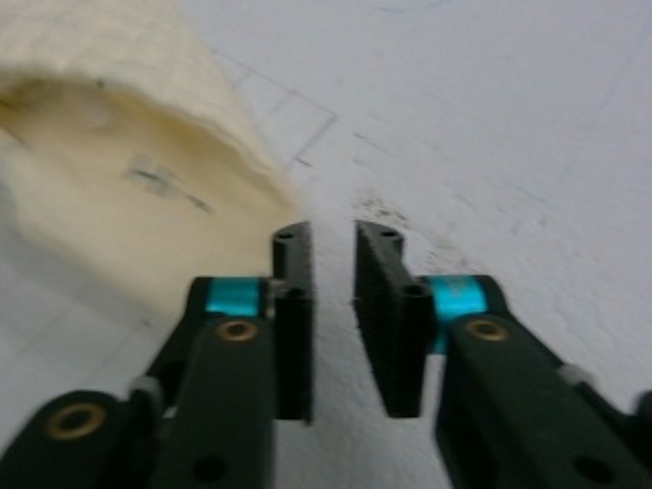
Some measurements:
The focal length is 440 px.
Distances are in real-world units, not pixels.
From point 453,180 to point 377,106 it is 3.9 cm.
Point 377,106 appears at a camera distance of 16.3 cm.
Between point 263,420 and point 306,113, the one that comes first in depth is point 263,420.
